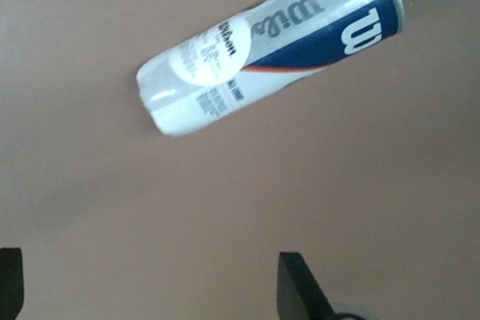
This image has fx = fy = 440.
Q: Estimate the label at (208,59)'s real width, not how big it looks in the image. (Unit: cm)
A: 6.4 cm
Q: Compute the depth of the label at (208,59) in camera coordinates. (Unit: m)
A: 0.343 m
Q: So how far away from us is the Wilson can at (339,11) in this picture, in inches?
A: 12.6 in
